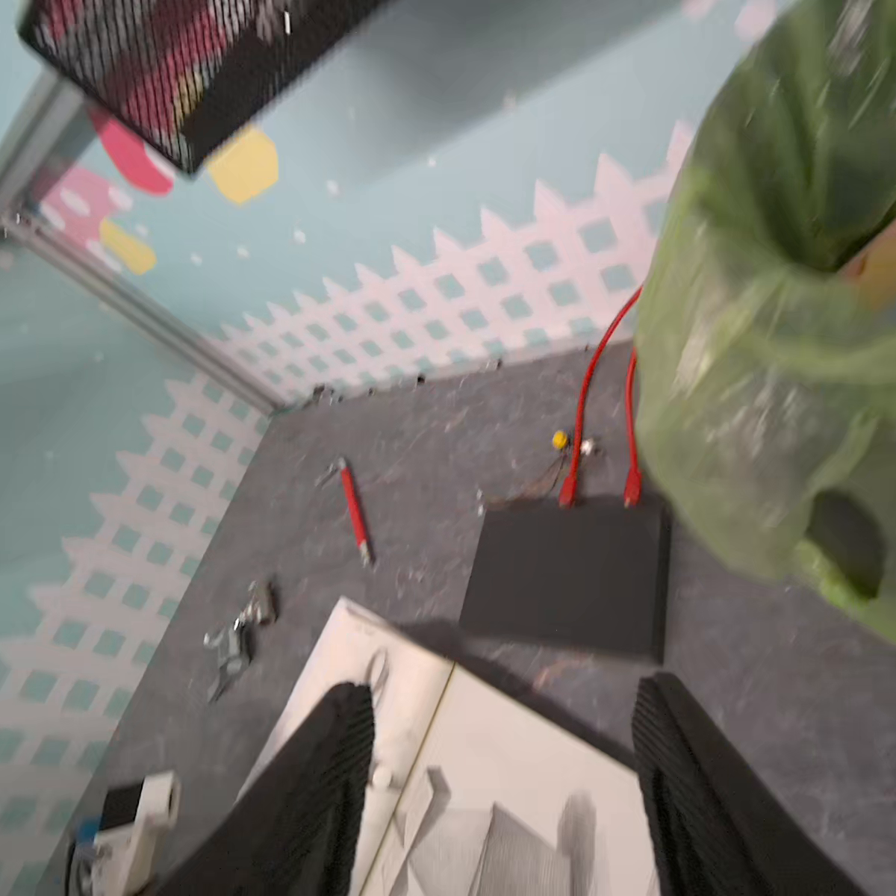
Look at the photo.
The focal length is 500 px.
Query: What is the depth gap between the gripper fingertips and the book at column 501, row 810, along the approach direction only in centimeters? Just the number.
Result: 13.0
Query: If I want the fingers aimed exactly at the book at column 501, row 810, how do I shift them without going forward in centimeters?
Result: 0.3 left, 26.7 down
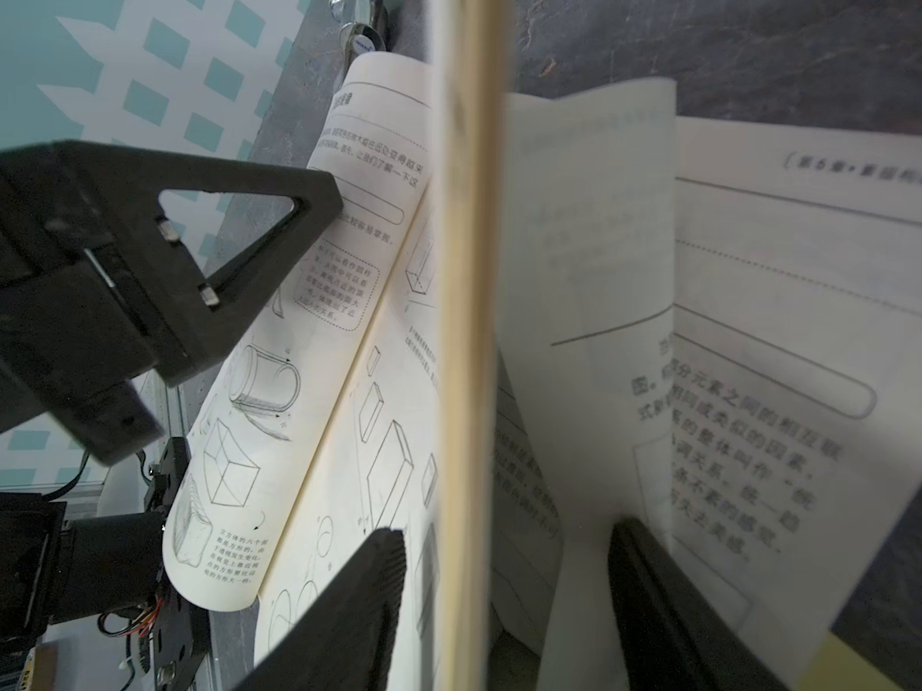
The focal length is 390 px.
Query: What is the depth gap between the gripper fingertips and the page at column 263, row 417, along the approach direction only in centimeters? Just the number.
Result: 9.1
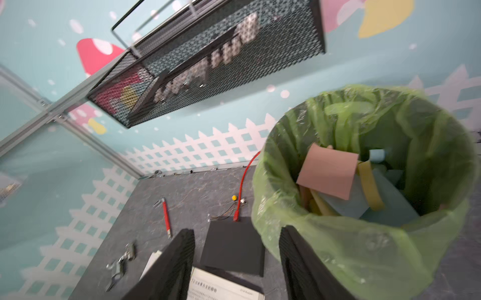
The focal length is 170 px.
Query: What is the depth gap between the gripper fingertips and the pink sticky note, along the approach direction only in centimeters? Just the number.
Result: 17.0
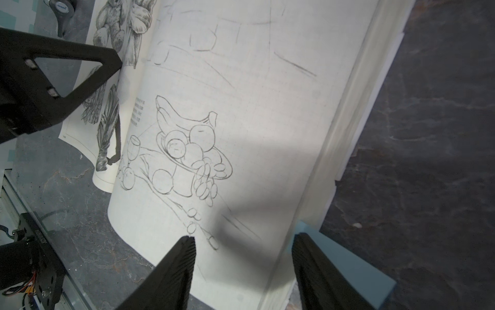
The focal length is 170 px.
Query: What is the depth gap between the gripper fingertips and the book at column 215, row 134, along the approach direction only in centimeters? Just the number.
Result: 4.6
